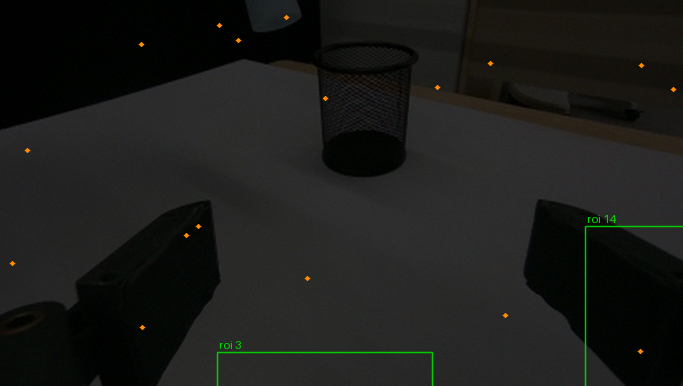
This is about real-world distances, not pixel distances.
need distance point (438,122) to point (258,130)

Approximately 8.3 inches.

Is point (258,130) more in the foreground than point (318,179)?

Nope.

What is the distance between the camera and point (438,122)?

Approximately 16.0 inches.

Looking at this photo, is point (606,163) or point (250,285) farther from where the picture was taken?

Point (606,163).

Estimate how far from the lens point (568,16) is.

Approximately 45.4 inches.

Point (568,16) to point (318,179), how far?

Approximately 50.2 inches.

